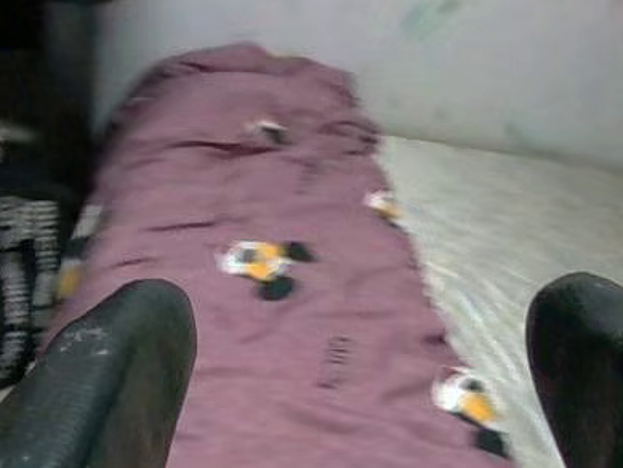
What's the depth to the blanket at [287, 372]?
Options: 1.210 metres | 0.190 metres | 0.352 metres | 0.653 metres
0.653 metres
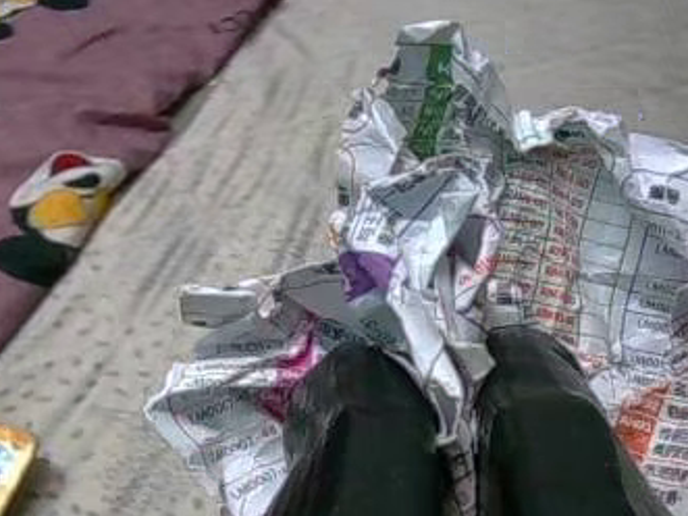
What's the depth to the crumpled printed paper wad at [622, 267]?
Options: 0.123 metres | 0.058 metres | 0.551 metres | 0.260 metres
0.123 metres
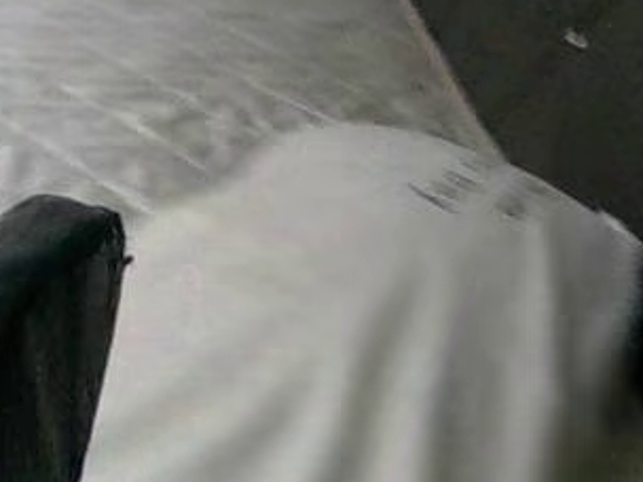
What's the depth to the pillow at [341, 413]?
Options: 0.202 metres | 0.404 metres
0.404 metres
